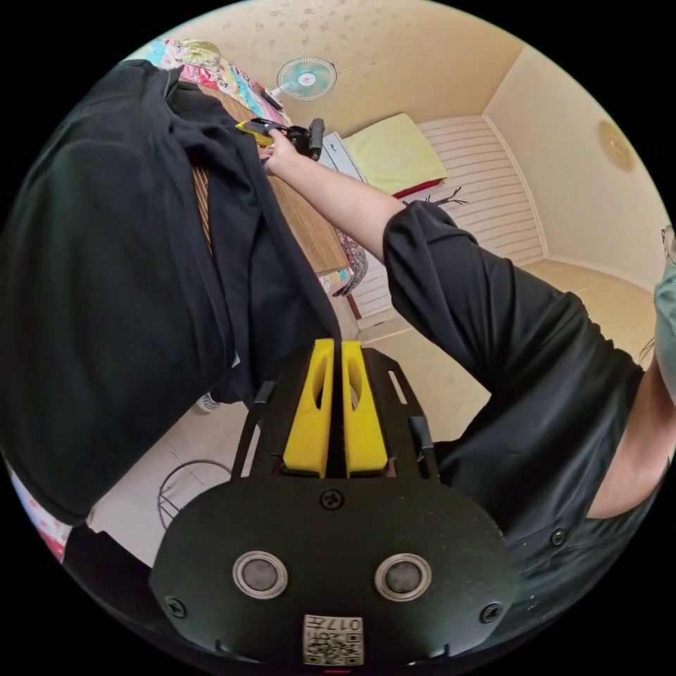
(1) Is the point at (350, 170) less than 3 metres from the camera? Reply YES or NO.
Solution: YES.
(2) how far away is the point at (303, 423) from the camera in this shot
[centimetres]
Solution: 7.4 centimetres.
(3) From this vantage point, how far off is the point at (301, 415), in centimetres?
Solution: 7.6 centimetres.
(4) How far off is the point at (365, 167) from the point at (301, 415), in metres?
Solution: 2.679 metres.
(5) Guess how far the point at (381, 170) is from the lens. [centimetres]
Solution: 174.6 centimetres.
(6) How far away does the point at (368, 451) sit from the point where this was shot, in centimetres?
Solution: 6.5 centimetres.
